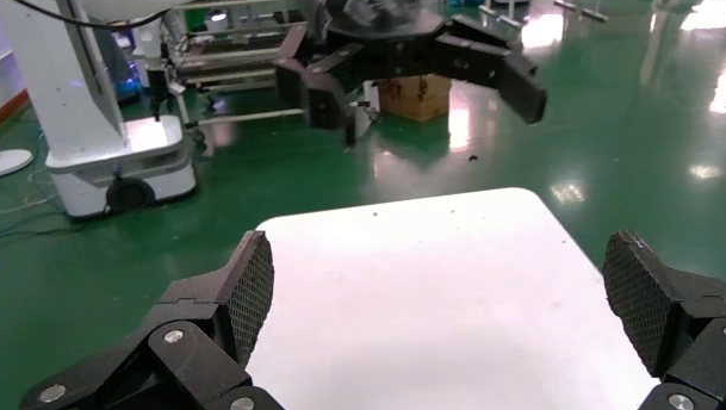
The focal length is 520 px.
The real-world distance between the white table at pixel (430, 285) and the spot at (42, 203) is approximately 2.27 metres.
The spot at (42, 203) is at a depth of 2.48 metres.
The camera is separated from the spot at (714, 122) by 2.76 metres.
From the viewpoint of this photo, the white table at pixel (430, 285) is 0.85 metres away.
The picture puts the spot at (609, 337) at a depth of 0.72 metres.
